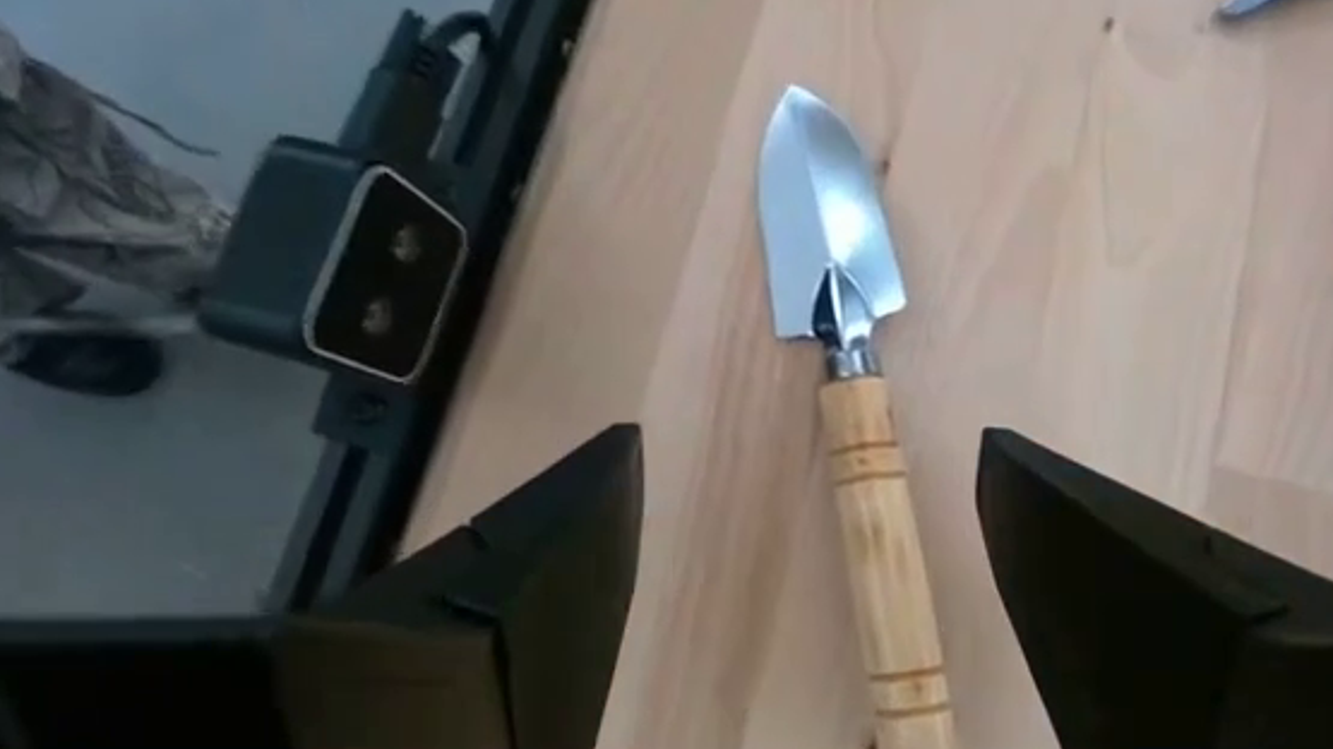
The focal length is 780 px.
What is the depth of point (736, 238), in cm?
20.8
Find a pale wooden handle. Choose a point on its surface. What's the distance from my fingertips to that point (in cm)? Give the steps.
Where the fingertips would meet: at (821, 463), depth ≈ 10.9 cm
Pale wooden handle: at (889, 586), depth ≈ 17.0 cm
Forward = object depth − fingertip depth = 17.0 − 10.9 = 6.1 cm
Right of the fingertips ≈ 2.1 cm
Down from the fingertips ≈ 3.7 cm
Straight-line distance = √(forward² + right² + down²) = √(6.1² + 2.1² + 3.7²) = 7.4 cm
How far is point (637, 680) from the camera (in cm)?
18.5
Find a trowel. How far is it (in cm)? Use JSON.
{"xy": [832, 265], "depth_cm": 19.4}
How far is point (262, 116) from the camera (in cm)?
93.2
